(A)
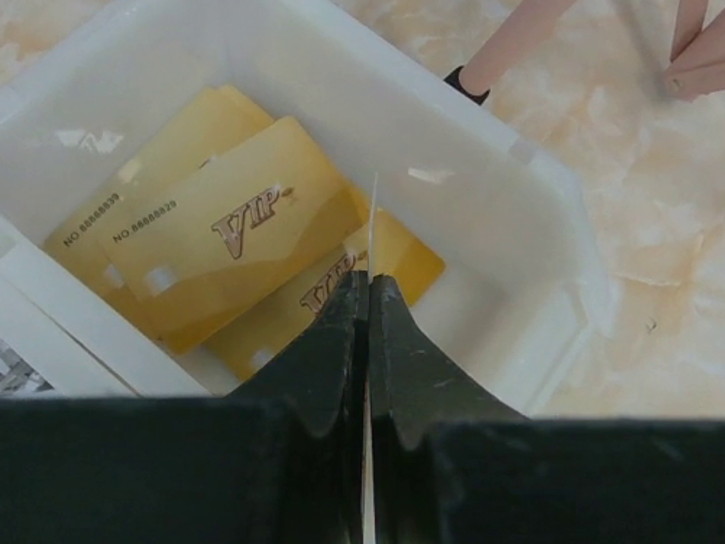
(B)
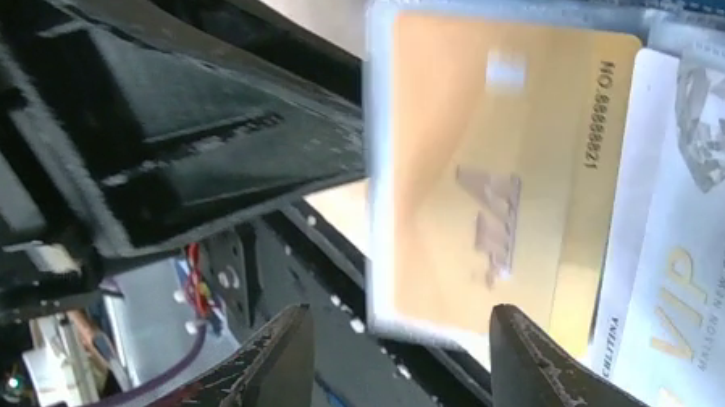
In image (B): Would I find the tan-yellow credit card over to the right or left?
Right
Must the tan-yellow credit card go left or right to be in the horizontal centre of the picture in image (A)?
Right
